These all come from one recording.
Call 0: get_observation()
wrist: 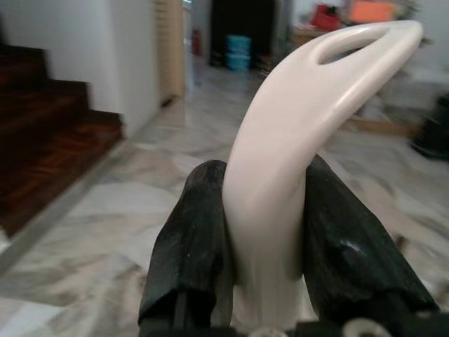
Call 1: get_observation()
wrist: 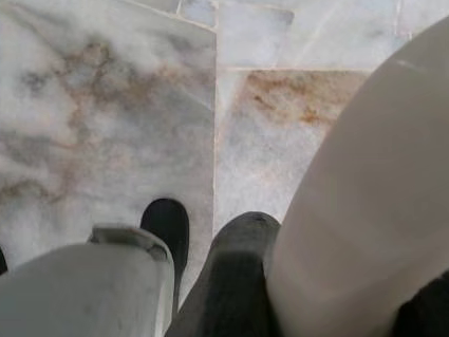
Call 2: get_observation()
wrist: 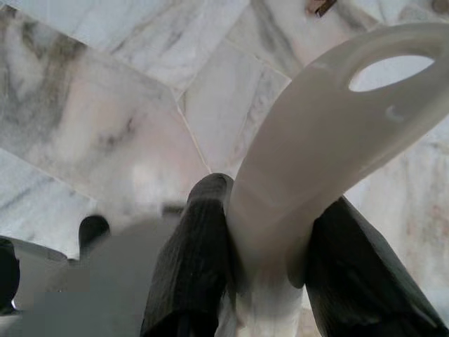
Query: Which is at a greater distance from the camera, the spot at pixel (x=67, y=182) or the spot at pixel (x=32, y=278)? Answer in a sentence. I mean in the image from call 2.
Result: Of the pair the spot at pixel (x=67, y=182) and the spot at pixel (x=32, y=278), the one farther out is the spot at pixel (x=67, y=182).
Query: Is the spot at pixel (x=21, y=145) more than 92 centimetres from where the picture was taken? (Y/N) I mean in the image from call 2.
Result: N
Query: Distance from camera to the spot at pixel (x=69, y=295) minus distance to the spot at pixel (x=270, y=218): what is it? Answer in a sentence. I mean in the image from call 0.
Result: The extra depth of the spot at pixel (x=69, y=295) over the spot at pixel (x=270, y=218) is 83.8 centimetres.
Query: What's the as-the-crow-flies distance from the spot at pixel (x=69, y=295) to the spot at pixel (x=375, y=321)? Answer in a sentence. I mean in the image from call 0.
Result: The distance from the spot at pixel (x=69, y=295) to the spot at pixel (x=375, y=321) is 104.2 centimetres.
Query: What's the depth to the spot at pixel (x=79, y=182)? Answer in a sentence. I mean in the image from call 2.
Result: The spot at pixel (x=79, y=182) appears at a camera distance of 63.7 centimetres.
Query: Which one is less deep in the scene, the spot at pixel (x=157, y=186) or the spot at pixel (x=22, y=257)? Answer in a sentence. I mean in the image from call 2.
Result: Comparing the spot at pixel (x=157, y=186) and the spot at pixel (x=22, y=257), the smaller distance from the camera belongs to the spot at pixel (x=22, y=257).
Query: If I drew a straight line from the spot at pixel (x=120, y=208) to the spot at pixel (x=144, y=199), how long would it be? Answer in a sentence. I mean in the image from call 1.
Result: The distance of the spot at pixel (x=120, y=208) from the spot at pixel (x=144, y=199) is about 3.8 centimetres.
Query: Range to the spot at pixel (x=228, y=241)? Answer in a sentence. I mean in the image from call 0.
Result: From the lens, the spot at pixel (x=228, y=241) is about 6.8 centimetres away.
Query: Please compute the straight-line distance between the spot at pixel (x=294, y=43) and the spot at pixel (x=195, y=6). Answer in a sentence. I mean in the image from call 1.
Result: The vector from the spot at pixel (x=294, y=43) to the spot at pixel (x=195, y=6) has a length of 15.7 centimetres.
